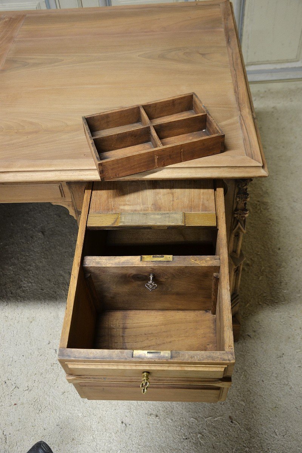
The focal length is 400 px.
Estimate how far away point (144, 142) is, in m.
1.120
